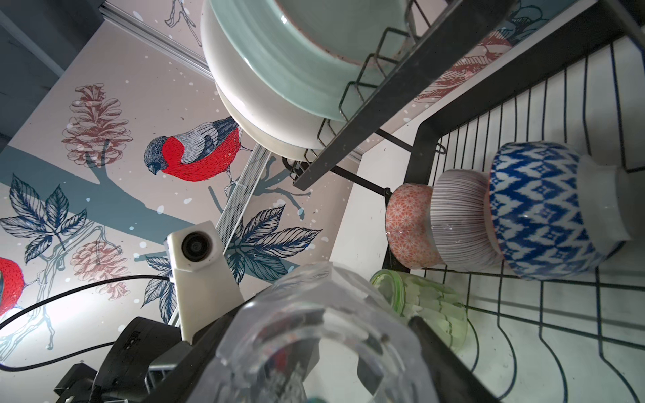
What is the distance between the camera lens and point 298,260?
0.798m

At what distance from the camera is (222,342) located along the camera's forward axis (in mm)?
67

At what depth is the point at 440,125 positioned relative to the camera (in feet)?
1.349

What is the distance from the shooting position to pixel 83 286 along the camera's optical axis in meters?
0.604

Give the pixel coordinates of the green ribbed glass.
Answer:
[429, 314]

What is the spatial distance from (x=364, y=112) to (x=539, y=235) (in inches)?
5.88

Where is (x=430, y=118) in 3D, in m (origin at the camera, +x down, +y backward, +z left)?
(-0.135, -0.407, -0.197)

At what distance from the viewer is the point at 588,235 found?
0.152 m

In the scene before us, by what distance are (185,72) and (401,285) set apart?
903 millimetres

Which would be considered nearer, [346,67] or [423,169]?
[346,67]

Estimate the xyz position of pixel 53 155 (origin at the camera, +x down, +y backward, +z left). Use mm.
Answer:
(-111, -627, 744)

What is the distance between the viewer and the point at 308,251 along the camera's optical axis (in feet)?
2.671

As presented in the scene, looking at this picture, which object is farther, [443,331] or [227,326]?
[443,331]

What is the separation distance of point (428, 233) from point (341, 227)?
506 millimetres

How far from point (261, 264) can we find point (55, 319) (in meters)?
0.520

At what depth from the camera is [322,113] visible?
0.171 metres

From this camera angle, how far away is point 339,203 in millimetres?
882

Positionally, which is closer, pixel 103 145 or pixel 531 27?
pixel 531 27
